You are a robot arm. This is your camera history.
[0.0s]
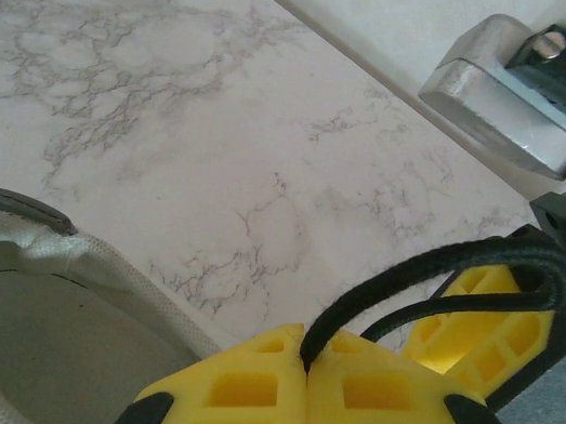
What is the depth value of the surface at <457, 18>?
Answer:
0.477 metres
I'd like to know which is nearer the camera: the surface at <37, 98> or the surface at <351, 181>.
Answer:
The surface at <37, 98>
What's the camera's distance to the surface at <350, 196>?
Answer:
0.317 metres
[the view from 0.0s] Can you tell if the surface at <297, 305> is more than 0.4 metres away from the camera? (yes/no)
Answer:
No
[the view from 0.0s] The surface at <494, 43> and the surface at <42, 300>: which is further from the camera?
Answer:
The surface at <42, 300>
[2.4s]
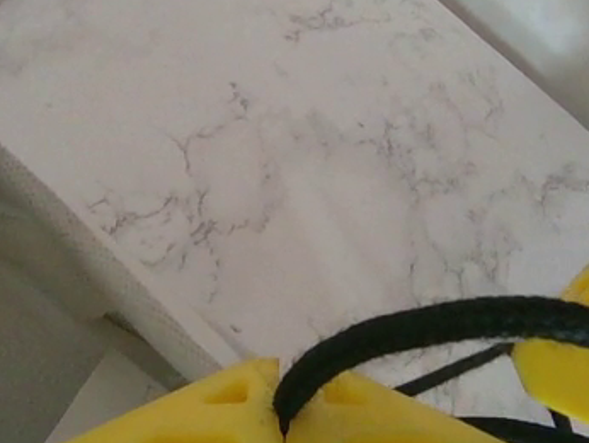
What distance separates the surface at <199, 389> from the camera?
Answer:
0.082 metres
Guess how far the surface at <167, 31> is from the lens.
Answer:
0.286 metres
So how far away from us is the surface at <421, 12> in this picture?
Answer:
0.463 metres
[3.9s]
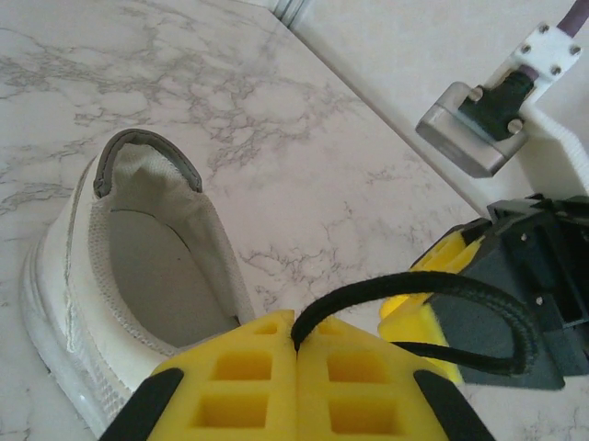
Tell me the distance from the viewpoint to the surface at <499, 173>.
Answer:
0.554 metres
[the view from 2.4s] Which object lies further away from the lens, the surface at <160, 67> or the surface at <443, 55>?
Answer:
The surface at <443, 55>
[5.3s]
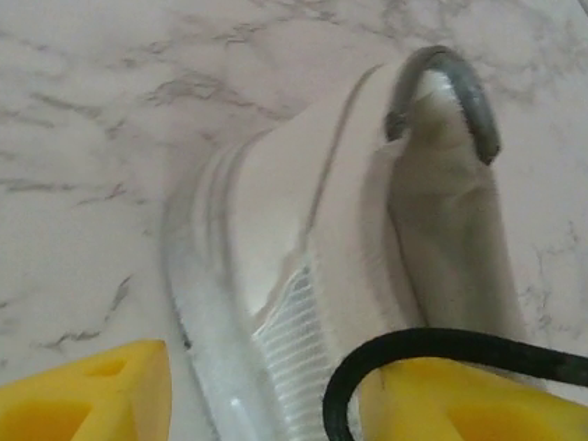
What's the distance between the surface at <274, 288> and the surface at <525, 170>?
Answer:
0.245 metres
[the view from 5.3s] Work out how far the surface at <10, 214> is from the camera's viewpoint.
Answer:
0.135 metres
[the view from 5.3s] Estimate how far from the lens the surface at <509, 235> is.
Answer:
0.278 metres
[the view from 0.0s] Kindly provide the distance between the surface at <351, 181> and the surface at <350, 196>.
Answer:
0.019 metres
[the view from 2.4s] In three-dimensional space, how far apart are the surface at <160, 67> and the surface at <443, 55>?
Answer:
0.234 metres
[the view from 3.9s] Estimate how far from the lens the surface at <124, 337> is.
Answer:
0.097 metres
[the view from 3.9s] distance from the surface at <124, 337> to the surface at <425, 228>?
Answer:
0.366 metres
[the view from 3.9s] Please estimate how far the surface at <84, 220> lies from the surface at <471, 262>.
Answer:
0.140 metres
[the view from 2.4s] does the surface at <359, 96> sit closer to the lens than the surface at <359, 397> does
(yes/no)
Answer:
No
